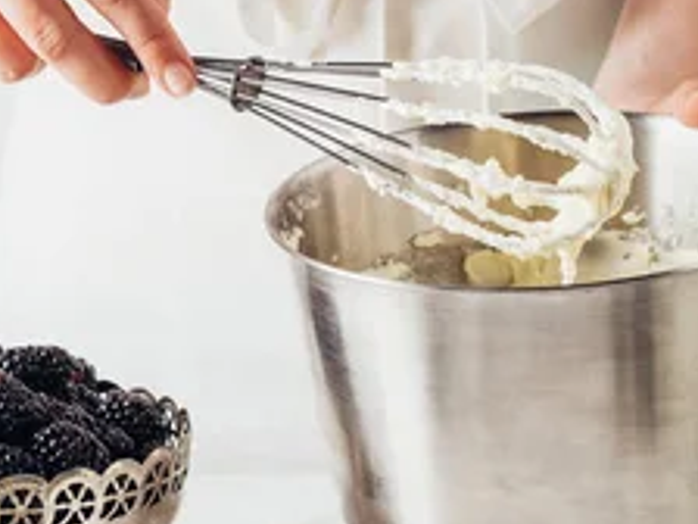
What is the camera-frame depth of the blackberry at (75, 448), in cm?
118.6
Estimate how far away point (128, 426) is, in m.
1.254
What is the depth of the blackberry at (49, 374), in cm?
127.8
